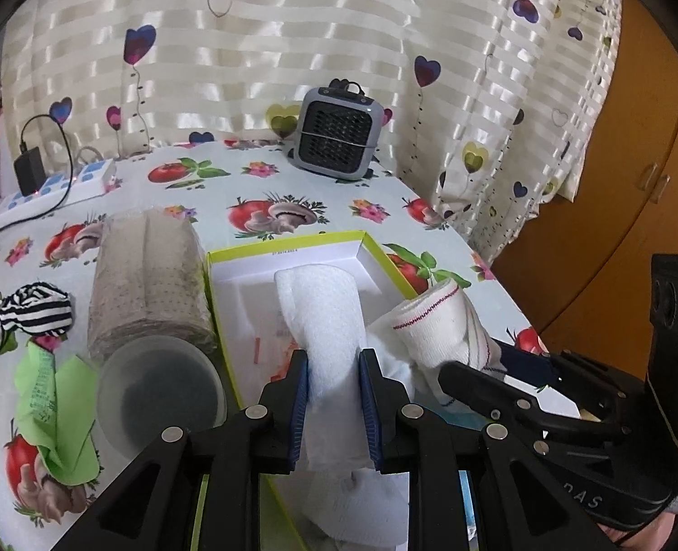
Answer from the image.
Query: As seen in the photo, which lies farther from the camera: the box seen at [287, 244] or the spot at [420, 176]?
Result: the spot at [420, 176]
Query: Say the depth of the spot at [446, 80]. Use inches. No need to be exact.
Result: 15 inches
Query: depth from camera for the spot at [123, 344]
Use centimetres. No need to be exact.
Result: 11 centimetres
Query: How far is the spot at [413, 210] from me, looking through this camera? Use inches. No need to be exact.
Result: 16 inches
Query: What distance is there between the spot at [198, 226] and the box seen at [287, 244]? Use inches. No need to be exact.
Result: 4 inches
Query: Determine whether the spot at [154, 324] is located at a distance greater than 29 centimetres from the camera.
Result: no
